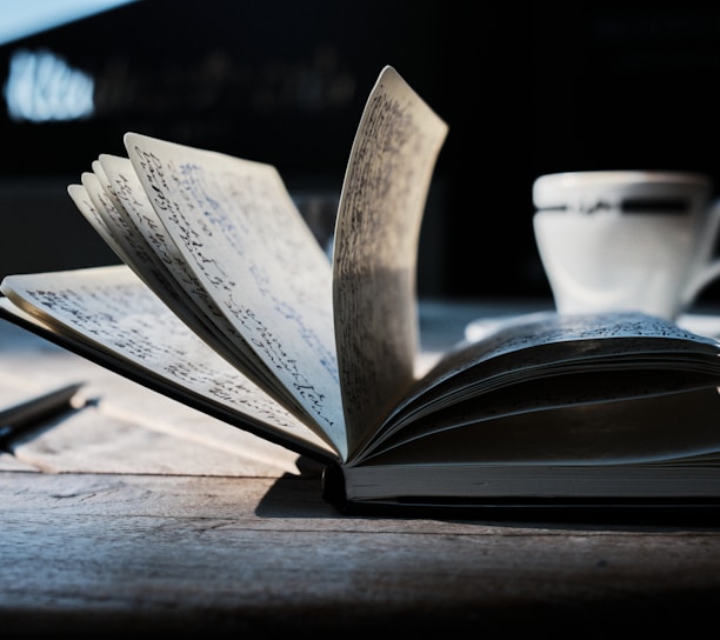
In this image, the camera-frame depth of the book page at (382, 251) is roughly 16.4 in.
